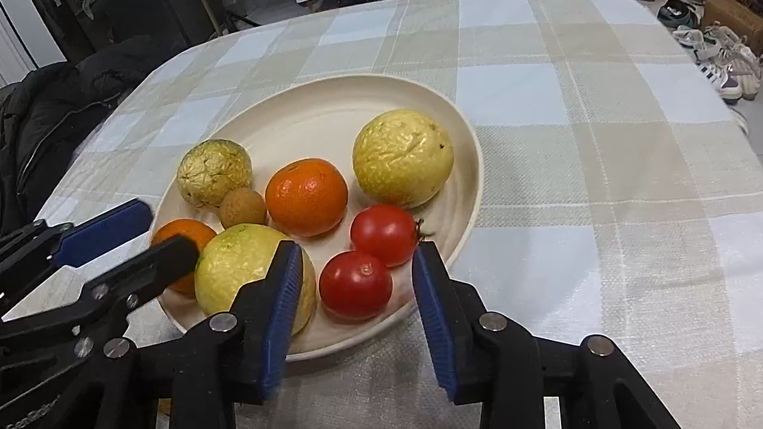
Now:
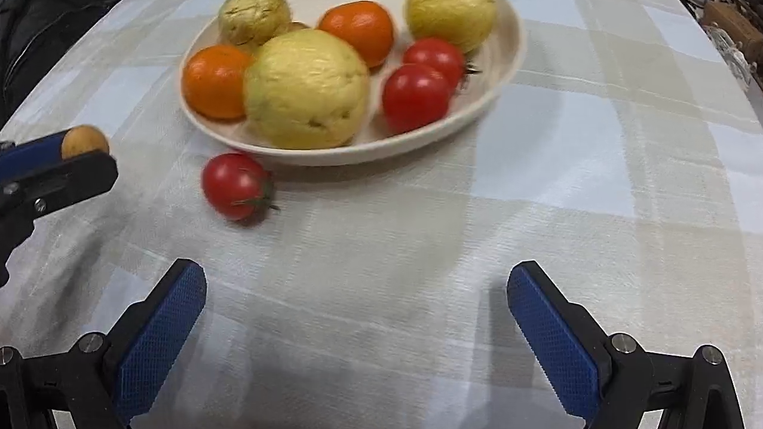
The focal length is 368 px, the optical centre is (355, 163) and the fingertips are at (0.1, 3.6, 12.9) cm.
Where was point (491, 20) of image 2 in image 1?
[445, 166]
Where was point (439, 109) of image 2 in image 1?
[380, 301]
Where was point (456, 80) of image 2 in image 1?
[405, 252]
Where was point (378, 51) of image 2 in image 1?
[328, 219]
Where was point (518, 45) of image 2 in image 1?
[478, 184]
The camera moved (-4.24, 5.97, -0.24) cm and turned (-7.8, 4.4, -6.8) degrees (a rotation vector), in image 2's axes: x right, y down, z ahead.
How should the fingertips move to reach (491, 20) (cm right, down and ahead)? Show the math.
Same point in image 1: (445, 166)
Lens distortion: too large to triangulate
Depth by eye ≈ 17.7 cm
Right of the camera ≈ 7.3 cm
Down from the camera ≈ -7.7 cm
Offset = (right, down, depth) - fingertips = (7.3, -7.7, 17.7) - (0.1, 3.6, 12.9) = (7.2, -11.3, 4.8) cm
Between the fingers? no
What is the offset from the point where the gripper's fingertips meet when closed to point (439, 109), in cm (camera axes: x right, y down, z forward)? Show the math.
Same point in image 1: (380, 301)
Lens distortion: small
Without the rotation = (380, 301) rotated by (7.8, -4.4, 6.8) degrees = (338, 247)
Disparity in y = 247 - 109 = 138 px
Pixels from centre = 247 - 163 = 84 px
Depth = (focal length × move down - pixels from centre × move ahead) / disparity = (368 × 5.97 - 84 × (-0.24)) / 138 = (2196.96 - (-20.16)) / 138 = 2217.12 / 138 = 16.1 cm
Right of the camera = (x - centre x) × depth / focal length = (439 - 355) × 16.1 / 368 = 3.7 cm
Down from the camera = (y - centre y) × depth / focal length = (109 - 163) × 16.1 / 368 = -2.4 cm
Offset = (right, down, depth) - fingertips = (3.7, -2.4, 16.1) - (0.1, 3.6, 12.9) = (3.6, -6.0, 3.2) cm
Between the fingers? no
